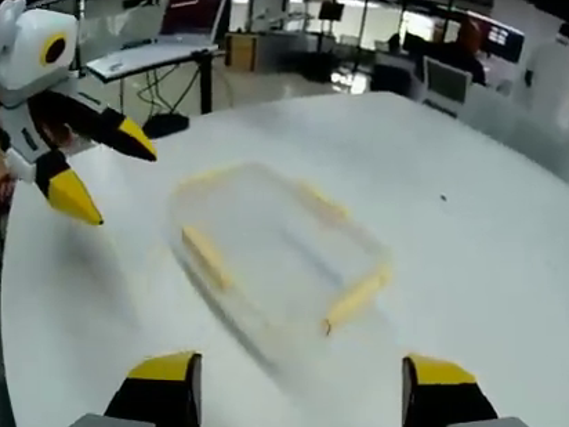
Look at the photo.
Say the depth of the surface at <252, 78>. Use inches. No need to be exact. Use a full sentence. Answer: Along the camera's viewing axis, the surface at <252, 78> is 170 in out.
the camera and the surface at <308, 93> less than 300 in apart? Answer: Yes.
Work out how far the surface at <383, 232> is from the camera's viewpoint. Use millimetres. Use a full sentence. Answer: Measured from the camera, the surface at <383, 232> is 328 mm away.
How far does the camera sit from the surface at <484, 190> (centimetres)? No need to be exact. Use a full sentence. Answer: The camera is separated from the surface at <484, 190> by 45 cm.
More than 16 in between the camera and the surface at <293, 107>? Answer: Yes.
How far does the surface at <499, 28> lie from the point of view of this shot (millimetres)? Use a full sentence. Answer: From the viewpoint of this photo, the surface at <499, 28> is 1972 mm away.
